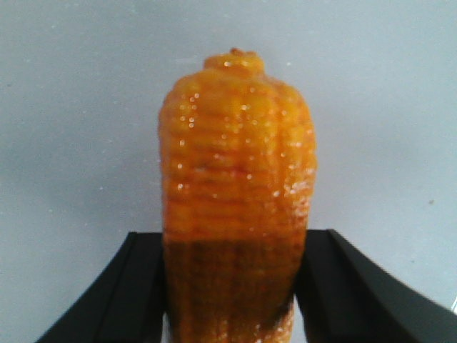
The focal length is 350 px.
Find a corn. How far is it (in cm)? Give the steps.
Position in the image: (238, 163)
Endpoints: (162, 199), (311, 193)
Span in the image = √((311 − 162)² + (199 − 193)²) = 149 px
Real span ≈ 3.9 cm
Distance from the camera = focal length × real span / span in the image = 350 × 3.9 / 149 = 9.2 cm
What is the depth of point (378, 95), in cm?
12.2
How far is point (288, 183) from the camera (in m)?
0.088
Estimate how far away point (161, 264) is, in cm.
9.6
